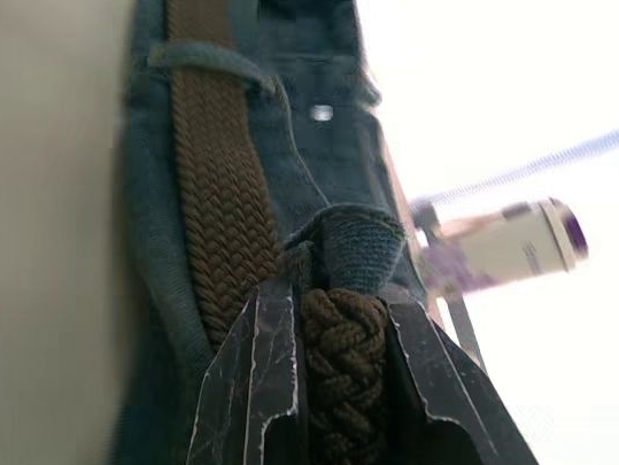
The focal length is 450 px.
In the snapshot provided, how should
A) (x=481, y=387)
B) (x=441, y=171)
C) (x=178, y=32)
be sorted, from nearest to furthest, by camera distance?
(x=481, y=387) → (x=178, y=32) → (x=441, y=171)

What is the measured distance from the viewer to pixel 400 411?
65mm

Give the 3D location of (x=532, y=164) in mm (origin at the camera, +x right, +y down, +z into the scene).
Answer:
(400, -122, 817)

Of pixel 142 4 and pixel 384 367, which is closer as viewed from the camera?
pixel 384 367

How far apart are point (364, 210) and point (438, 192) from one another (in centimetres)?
80.5

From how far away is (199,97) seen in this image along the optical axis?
0.149 metres

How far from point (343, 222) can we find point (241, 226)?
0.037m

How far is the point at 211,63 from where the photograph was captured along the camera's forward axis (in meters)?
0.158

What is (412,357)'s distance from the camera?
2.63 inches

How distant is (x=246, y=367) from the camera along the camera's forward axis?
0.212 ft

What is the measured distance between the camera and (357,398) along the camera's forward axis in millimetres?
68

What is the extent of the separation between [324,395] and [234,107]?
112mm

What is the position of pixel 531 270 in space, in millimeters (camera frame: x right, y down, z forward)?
(247, 42, 506)

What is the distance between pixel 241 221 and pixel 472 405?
0.076m

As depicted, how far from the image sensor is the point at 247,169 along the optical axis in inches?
5.29

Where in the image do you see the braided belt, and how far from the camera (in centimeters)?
(218, 210), 12.0 centimeters

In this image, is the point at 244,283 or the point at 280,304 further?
the point at 244,283

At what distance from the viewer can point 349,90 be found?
0.233 meters
